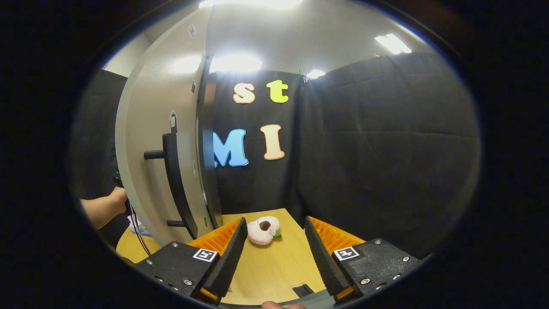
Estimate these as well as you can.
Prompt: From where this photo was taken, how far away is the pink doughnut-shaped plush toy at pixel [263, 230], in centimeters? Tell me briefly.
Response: The camera is separated from the pink doughnut-shaped plush toy at pixel [263, 230] by 52.3 cm.

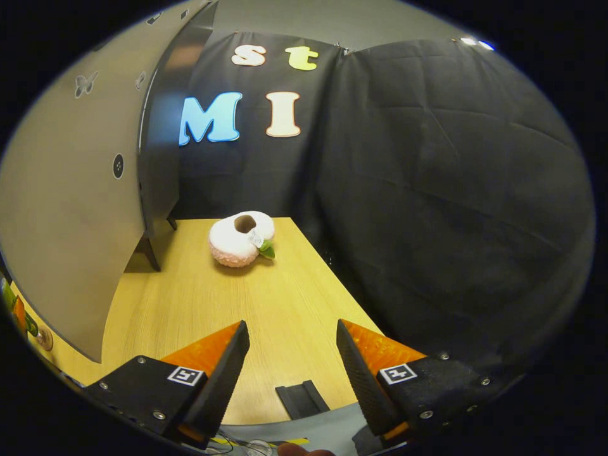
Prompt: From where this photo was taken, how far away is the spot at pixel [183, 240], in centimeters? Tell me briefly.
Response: The camera is separated from the spot at pixel [183, 240] by 53.8 cm.

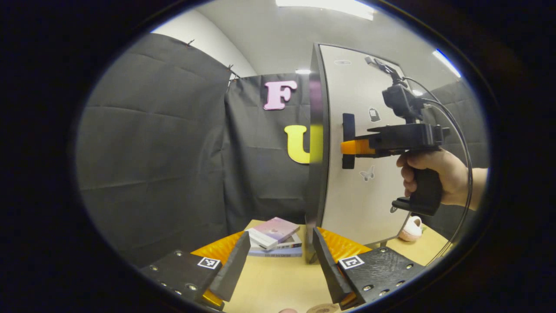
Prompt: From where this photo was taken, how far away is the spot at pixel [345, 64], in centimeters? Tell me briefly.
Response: The camera is separated from the spot at pixel [345, 64] by 31.3 cm.

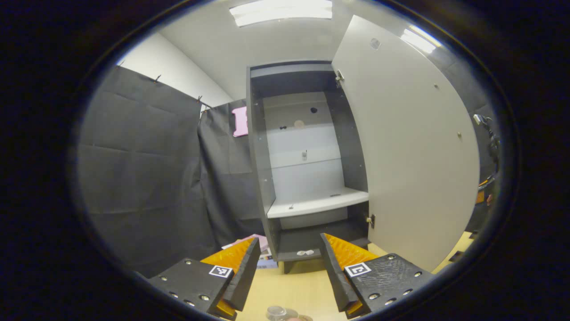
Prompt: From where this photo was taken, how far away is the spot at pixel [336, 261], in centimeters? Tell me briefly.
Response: The camera is separated from the spot at pixel [336, 261] by 8.3 cm.

